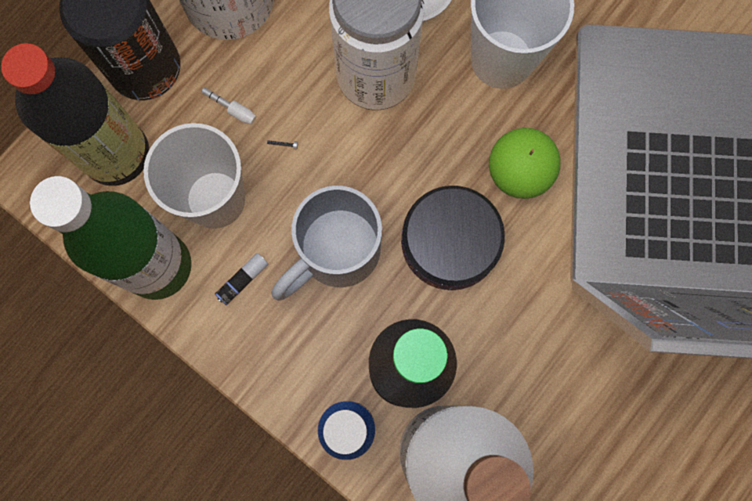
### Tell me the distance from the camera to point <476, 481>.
39cm

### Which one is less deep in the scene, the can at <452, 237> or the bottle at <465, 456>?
the bottle

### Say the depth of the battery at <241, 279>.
70cm

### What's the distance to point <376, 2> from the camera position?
60cm

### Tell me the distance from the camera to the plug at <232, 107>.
73cm

